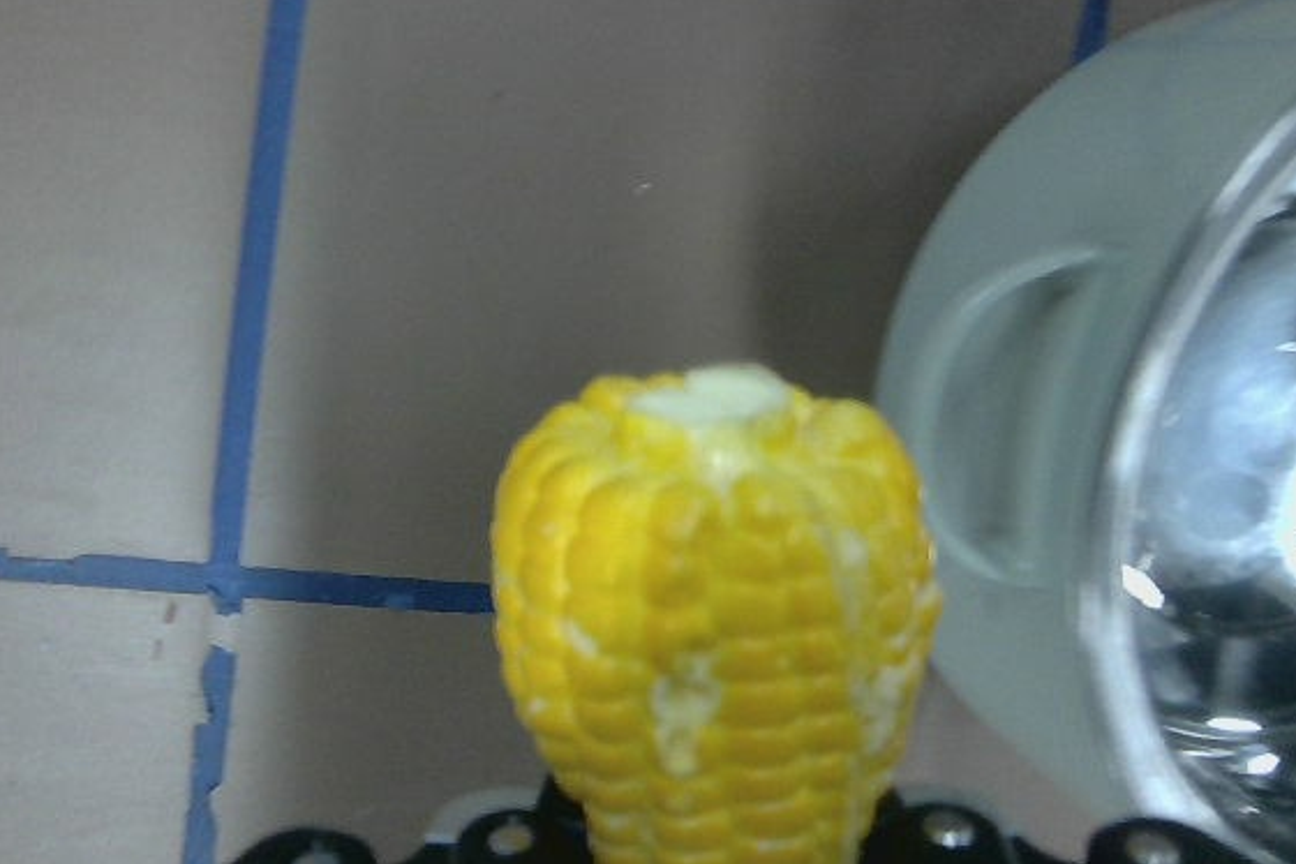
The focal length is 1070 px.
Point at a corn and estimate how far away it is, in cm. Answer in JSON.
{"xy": [714, 587], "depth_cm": 10.2}
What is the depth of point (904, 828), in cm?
11.6
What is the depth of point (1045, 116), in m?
0.280
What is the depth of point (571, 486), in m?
0.111
